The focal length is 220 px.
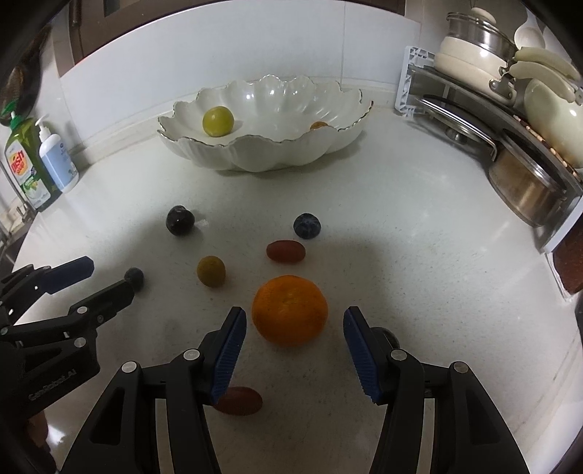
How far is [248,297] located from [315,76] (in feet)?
1.41

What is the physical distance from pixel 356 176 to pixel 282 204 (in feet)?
0.32

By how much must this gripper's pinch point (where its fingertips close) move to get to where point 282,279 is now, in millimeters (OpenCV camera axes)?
(-8, -19, 4)

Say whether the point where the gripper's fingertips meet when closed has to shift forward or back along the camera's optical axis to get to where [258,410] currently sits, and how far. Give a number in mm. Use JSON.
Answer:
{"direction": "back", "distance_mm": 23}

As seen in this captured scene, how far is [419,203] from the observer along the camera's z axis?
0.22 metres

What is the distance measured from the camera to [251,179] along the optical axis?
23.9cm

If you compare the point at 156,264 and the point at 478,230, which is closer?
the point at 156,264

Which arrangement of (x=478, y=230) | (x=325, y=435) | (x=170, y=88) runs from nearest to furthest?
1. (x=325, y=435)
2. (x=478, y=230)
3. (x=170, y=88)

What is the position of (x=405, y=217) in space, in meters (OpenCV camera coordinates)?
(0.111, -0.034, 0.206)

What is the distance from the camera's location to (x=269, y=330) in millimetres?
121

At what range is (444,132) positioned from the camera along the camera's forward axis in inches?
14.38

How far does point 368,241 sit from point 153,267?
19.4 cm

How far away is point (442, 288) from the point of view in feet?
0.52

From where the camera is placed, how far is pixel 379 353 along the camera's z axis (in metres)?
0.08

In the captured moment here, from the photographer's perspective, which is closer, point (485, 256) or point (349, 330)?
point (349, 330)

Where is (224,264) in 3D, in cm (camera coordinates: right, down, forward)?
(-5.7, 1.2, 17.6)

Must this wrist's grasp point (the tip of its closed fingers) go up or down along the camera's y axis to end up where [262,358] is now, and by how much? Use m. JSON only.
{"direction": "down", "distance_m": 0.034}

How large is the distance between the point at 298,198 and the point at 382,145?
0.598 ft

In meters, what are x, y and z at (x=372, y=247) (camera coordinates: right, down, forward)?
(0.067, -0.002, 0.184)

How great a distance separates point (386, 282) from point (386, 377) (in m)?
0.11

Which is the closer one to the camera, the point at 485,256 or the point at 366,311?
the point at 366,311

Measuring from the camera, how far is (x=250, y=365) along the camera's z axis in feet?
0.43

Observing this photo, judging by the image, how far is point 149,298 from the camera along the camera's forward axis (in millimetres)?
157

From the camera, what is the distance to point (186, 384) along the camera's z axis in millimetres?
57

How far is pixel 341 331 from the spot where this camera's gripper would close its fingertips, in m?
0.04

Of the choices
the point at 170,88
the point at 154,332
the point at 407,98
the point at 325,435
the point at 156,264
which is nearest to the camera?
the point at 325,435

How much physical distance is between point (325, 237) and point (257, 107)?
29.4 cm
